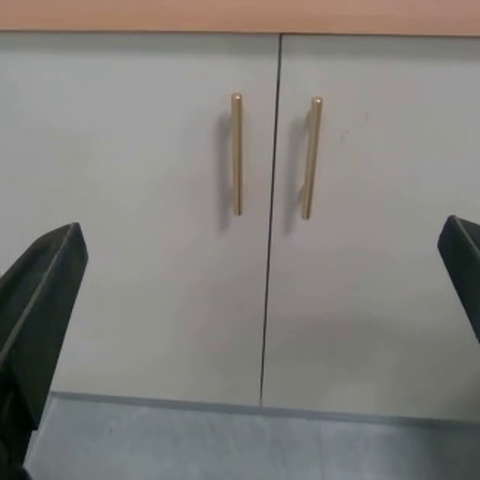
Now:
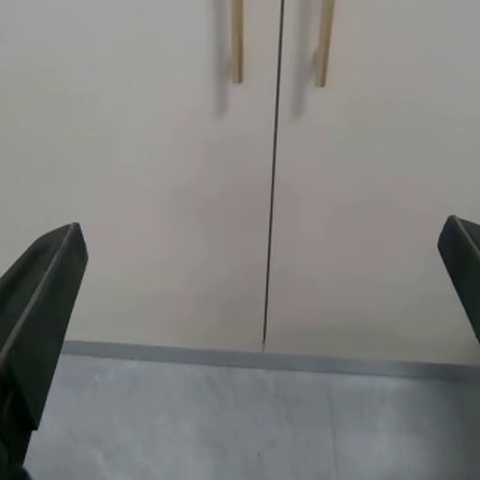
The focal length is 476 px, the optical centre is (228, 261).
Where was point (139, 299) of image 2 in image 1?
[151, 364]
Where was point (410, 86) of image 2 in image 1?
[382, 212]
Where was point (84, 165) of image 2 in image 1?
[106, 264]
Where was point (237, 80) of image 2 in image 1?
[237, 212]
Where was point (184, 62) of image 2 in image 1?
[192, 192]
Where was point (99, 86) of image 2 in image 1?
[120, 207]
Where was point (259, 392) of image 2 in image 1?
[257, 437]
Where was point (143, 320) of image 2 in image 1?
[154, 380]
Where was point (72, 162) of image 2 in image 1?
[95, 262]
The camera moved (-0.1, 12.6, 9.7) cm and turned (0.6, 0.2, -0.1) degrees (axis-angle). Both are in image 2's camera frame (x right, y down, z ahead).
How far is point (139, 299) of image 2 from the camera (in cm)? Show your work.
Match in image 1: (151, 364)
Lens distortion: small
With the camera's turn undone = (151, 364) rotated by (-0.6, -0.2, 0.1) degrees = (149, 369)
Disparity in y = 369 - 299 = 70 px
Pixels from centre = 369 - 261 = 108 px
Depth = (focal length * move down - pixels from centre * move ahead) / disparity = (476 * 12.6 - 108 * 9.7) / 70 = (5997.6 - 1047.6) / 70 = 4950 / 70 = 70.7 cm
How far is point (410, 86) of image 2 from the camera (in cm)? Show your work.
Match in image 1: (382, 212)
Lens distortion: small
With the camera's turn undone = (382, 212) rotated by (-0.6, -0.2, 0.1) degrees = (380, 217)
Disparity in y = 217 - 86 = 131 px
Pixels from centre = 217 - 261 = -44 px
Depth = (focal length * move down - pixels from centre * move ahead) / disparity = (476 * 12.6 - (-44) * 9.7) / 131 = (5997.6 - (-426.8)) / 131 = 6424.4 / 131 = 49.0 cm
